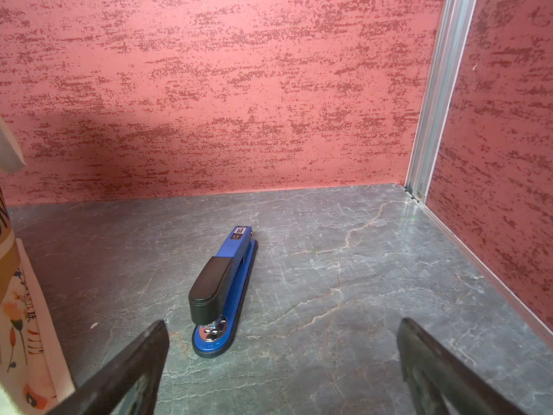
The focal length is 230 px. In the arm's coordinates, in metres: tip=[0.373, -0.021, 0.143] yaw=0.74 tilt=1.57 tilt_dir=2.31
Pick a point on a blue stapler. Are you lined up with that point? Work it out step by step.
Blue stapler: at (224, 287)
Going straight down, the gripper lands: below the picture
Gap right in the picture: about -0.061 m
Gap up in the picture: about 0.103 m
Picture right, in the arm's axes = (cos(yaw), sin(yaw)) = (cos(0.74), sin(0.74)) = (0.738, 0.674)
Picture up, in the arm's axes = (-sin(yaw), cos(yaw)) = (-0.674, 0.738)
Move = gap right * picture right + gap up * picture up = -0.061 * (0.738, 0.674) + 0.103 * (-0.674, 0.738) = (-0.114, 0.035) m
Goal = tip + move = (0.373, -0.021) + (-0.114, 0.035) = (0.259, 0.014) m
Distance to move = sqrt((-0.114)^2 + 0.035^2) = 0.119 m
Lined up (within 0.02 m)? 0.119 >= 0.02, so no
